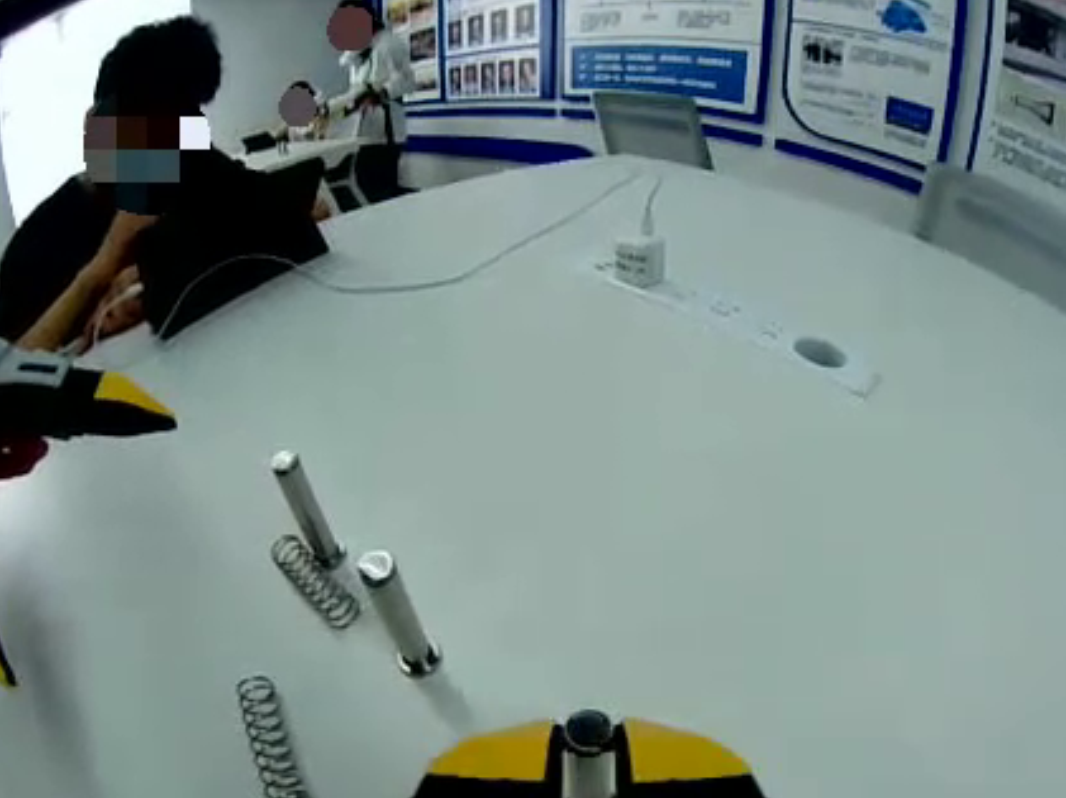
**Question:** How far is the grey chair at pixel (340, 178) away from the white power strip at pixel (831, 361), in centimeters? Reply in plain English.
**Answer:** The straight-line distance between the grey chair at pixel (340, 178) and the white power strip at pixel (831, 361) is 228.8 centimetres.

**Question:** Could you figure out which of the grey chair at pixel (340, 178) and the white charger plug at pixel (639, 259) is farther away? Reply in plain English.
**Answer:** In terms of distance to the camera, between the grey chair at pixel (340, 178) and the white charger plug at pixel (639, 259) the larger belongs to the grey chair.

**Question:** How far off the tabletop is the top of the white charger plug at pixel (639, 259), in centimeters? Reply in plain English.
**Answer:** Measured up from the tabletop, the highest point of the white charger plug at pixel (639, 259) is at 4.2 centimetres.

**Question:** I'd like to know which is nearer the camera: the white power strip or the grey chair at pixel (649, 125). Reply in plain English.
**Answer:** Between the white power strip and the grey chair at pixel (649, 125), the one more in the foreground is the white power strip.

